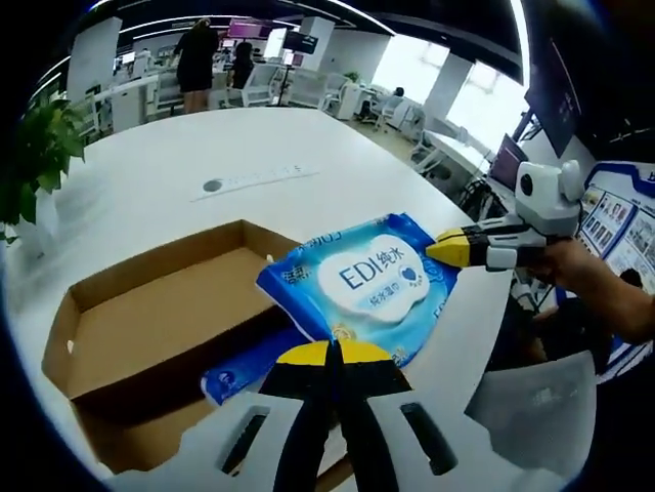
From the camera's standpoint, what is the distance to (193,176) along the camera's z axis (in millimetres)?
379

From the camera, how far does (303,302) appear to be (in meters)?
0.127

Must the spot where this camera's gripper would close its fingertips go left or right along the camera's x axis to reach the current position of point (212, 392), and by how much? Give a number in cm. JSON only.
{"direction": "left", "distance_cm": 10.3}

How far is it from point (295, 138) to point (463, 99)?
15.706 feet

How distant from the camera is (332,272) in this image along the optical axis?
15.2 cm

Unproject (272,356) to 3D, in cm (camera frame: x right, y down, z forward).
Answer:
(-5.8, 10.4, 17.7)

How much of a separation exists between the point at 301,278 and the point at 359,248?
0.060m

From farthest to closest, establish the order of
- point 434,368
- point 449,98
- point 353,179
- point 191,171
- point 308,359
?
point 449,98 > point 353,179 > point 191,171 > point 434,368 > point 308,359

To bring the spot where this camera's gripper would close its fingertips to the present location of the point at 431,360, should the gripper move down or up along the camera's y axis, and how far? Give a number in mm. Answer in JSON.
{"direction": "down", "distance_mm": 125}

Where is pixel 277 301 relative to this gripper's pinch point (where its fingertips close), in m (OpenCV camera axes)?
(-0.033, -0.014, 0.005)

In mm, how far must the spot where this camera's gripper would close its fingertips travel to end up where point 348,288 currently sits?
32

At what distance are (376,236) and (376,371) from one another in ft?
0.456

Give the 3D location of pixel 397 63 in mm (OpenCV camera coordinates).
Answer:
(1537, -4448, 3771)

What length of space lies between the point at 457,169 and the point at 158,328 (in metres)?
2.702

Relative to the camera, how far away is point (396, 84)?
406.1 centimetres

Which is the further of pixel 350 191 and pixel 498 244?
pixel 350 191

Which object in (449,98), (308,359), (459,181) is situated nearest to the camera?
(308,359)

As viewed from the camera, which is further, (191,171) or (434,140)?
(434,140)

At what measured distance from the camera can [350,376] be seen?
0.069 meters

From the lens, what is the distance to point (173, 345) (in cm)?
12.3

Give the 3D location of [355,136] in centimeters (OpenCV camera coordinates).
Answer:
(8.6, -45.0, 83.0)

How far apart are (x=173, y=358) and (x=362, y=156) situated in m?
0.727

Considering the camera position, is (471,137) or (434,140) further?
(471,137)

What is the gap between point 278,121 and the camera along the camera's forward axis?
2.385 feet

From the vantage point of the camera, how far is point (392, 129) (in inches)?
166.01

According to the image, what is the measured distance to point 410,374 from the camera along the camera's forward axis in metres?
0.249

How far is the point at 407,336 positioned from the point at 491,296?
1.425 ft
